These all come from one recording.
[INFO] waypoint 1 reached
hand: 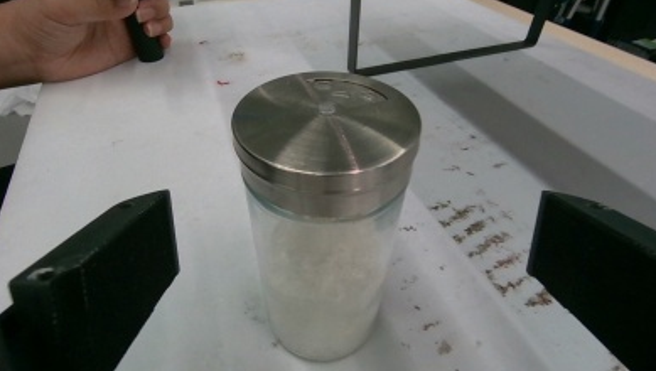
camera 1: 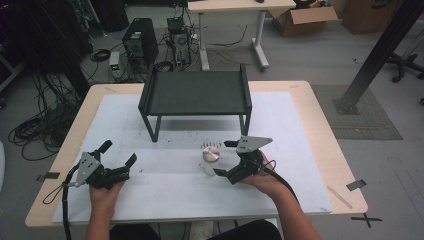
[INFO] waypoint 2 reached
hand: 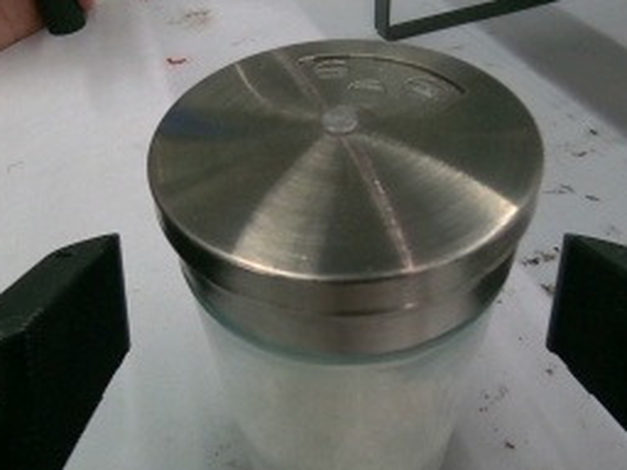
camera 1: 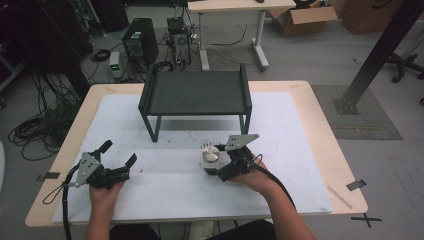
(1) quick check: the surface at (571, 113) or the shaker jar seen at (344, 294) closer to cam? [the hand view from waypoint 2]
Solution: Closer: the shaker jar seen at (344, 294)
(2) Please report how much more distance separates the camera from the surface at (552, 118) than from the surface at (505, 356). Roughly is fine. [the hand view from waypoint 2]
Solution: About 8cm.
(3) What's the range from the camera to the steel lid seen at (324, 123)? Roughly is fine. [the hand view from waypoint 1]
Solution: Close to 9cm.
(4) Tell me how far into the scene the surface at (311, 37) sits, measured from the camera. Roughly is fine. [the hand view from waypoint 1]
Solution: It's roughly 39cm from the lens.
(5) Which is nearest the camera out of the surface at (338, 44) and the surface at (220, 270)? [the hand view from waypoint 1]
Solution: The surface at (220, 270) is nearer.
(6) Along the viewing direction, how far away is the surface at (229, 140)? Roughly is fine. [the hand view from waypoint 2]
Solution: Close to 7cm.
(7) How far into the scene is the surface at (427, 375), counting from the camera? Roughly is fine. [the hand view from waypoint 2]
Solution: It's roughly 7cm from the lens.
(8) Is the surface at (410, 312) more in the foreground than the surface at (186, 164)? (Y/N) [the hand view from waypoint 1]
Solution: Y
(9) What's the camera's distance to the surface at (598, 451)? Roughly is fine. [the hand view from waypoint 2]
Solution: It's 14cm away.
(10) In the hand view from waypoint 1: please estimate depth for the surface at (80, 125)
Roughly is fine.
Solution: Roughly 26cm from the viewpoint.
